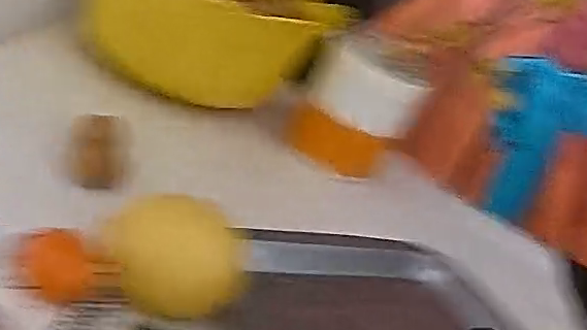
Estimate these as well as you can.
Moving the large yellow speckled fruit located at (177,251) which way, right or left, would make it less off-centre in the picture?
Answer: Right
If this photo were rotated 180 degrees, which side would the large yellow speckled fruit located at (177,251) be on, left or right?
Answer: Right
